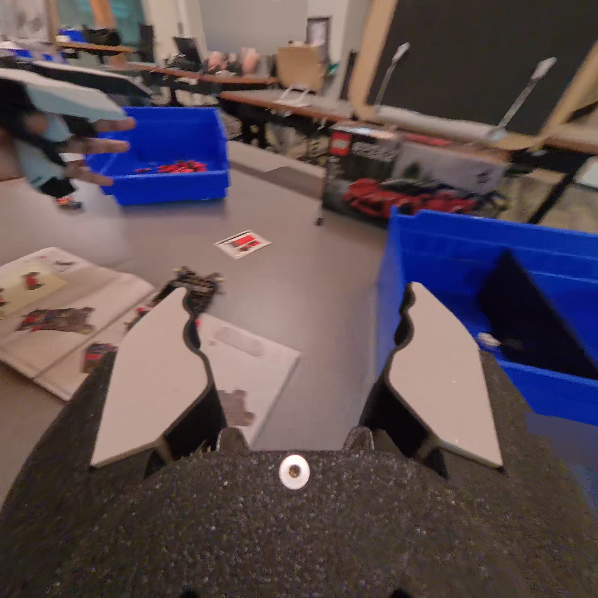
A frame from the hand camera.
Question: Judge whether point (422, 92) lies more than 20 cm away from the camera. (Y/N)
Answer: Y

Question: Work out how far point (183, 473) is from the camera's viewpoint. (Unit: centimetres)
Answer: 4.9 cm

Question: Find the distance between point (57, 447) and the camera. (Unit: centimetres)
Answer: 5.8 cm

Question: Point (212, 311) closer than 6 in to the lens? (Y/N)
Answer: N

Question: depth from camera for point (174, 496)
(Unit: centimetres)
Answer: 4.6 cm

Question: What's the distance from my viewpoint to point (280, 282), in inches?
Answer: 13.2 in

